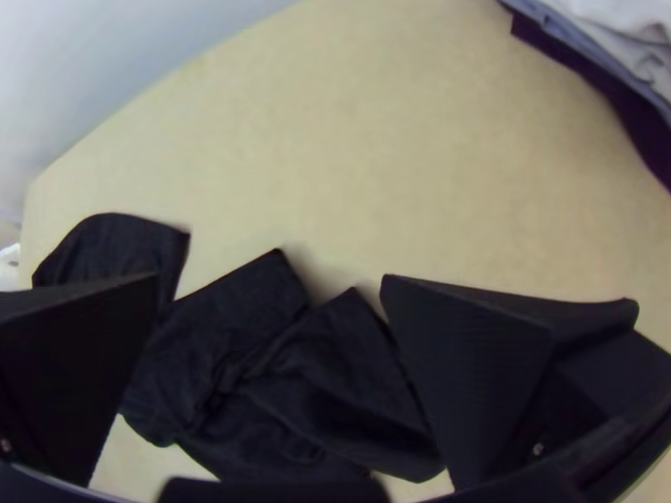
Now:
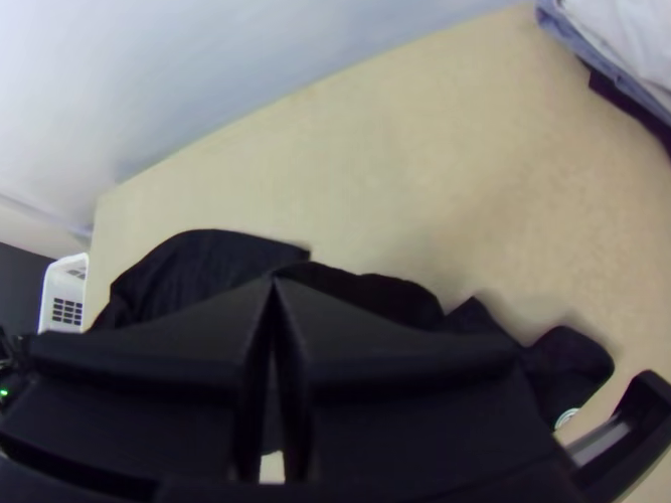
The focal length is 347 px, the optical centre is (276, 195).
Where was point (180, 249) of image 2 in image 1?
[84, 236]
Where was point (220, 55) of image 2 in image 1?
[117, 32]
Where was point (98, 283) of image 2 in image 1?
[25, 274]
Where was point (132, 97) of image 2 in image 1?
[41, 82]
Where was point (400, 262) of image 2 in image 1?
[279, 244]
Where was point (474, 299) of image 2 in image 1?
[353, 291]
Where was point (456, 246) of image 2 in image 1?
[339, 227]
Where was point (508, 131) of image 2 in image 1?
[407, 89]
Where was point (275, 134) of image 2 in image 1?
[166, 109]
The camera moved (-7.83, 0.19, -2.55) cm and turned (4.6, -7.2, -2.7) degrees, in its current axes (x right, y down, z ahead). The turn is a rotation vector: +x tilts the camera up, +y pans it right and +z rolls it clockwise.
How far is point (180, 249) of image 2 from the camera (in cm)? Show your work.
Match in image 1: (84, 236)
Lens distortion: too large to triangulate
Depth ≈ 48.1 cm
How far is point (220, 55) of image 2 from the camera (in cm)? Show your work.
Match in image 1: (117, 32)
Lens distortion: too large to triangulate
Depth ≈ 48.9 cm
